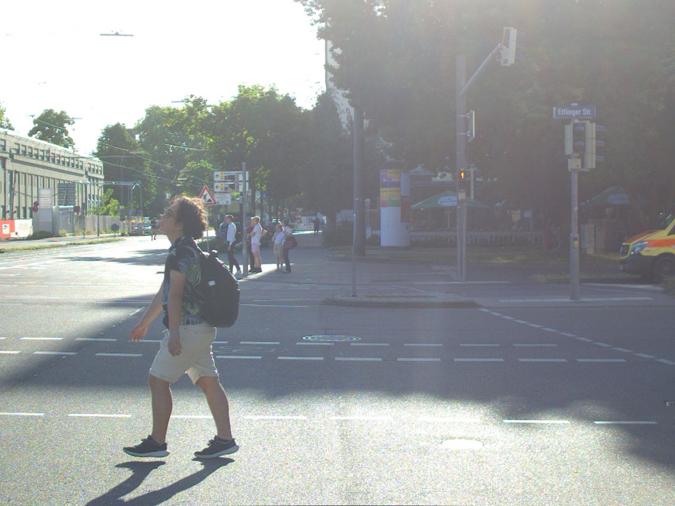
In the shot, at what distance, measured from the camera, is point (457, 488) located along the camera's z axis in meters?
8.82

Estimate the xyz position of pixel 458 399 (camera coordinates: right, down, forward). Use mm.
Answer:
(1104, 1324, 13151)

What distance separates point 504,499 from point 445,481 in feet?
2.21

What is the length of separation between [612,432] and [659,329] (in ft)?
31.7

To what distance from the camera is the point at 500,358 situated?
55.5ft

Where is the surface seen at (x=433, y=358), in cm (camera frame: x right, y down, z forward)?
(113, 122, 1689)

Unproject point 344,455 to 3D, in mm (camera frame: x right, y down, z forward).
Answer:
(43, 1367, 9832)

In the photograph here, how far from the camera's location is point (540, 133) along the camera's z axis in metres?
44.2

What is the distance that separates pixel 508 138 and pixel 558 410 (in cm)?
3295

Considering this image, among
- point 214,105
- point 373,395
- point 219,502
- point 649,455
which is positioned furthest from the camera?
point 214,105

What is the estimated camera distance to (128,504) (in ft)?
26.7

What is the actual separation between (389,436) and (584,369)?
550cm

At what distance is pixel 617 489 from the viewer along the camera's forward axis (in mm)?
8831

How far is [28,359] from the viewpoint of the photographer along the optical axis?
1609cm

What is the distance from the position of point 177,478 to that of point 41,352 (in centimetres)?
831

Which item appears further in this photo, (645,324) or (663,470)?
(645,324)

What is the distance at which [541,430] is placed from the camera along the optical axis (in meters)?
11.3

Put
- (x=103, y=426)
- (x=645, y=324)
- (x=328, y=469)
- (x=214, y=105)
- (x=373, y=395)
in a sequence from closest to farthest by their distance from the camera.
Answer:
(x=328, y=469), (x=103, y=426), (x=373, y=395), (x=645, y=324), (x=214, y=105)

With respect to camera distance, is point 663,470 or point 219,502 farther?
point 663,470

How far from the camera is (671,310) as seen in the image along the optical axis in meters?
23.5

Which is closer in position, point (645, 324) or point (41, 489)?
point (41, 489)

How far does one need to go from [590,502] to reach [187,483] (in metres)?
2.42

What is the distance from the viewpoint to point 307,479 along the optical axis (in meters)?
8.96
